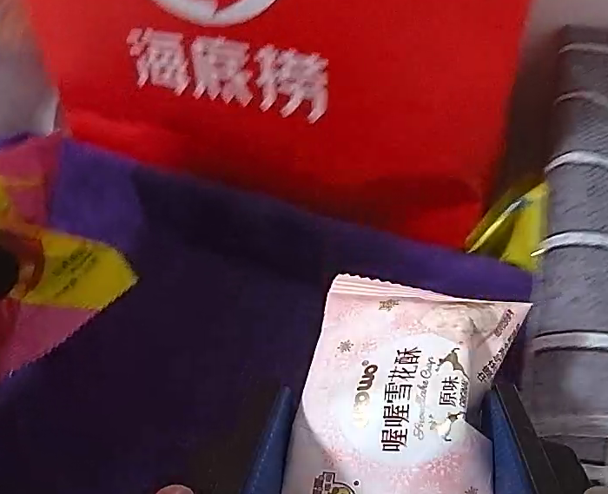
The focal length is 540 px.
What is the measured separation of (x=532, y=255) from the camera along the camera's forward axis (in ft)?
0.651

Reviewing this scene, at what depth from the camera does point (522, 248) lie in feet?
0.677

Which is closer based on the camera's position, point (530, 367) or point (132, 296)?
point (530, 367)

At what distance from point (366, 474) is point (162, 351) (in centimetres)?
13.9

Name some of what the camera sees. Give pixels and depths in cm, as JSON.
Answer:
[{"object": "purple cloth", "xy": [171, 363], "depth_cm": 21.6}, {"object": "yellow bag", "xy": [31, 235], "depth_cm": 17.6}, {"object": "pale pink snack packet", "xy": [402, 433], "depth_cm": 10.3}]

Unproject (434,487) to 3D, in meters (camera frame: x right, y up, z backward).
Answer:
(0.025, -0.049, -0.098)

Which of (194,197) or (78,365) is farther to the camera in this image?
(194,197)

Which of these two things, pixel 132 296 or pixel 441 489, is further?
pixel 132 296

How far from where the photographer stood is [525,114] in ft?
0.855

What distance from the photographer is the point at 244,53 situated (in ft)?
0.636

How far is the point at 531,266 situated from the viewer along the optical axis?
0.198 metres

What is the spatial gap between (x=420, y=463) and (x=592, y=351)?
3.31 inches

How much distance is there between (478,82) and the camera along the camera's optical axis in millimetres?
168

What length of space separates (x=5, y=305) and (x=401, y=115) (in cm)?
15.9

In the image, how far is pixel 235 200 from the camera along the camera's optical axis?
9.26 inches

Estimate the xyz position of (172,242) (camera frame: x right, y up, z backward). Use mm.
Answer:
(-63, 2, -251)

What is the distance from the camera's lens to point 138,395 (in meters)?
0.207

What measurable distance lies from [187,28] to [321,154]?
7.5 centimetres
